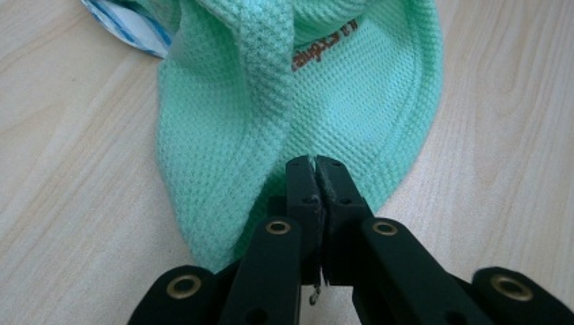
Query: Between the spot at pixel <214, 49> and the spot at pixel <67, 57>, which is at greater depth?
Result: the spot at pixel <67, 57>
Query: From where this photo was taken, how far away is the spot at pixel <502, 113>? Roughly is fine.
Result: 138 mm
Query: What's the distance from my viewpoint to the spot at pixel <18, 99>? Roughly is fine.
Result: 114 mm
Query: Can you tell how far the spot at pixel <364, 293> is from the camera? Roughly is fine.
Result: 68 mm
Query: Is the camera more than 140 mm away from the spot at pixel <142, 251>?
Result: no
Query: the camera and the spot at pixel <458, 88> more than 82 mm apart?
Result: yes
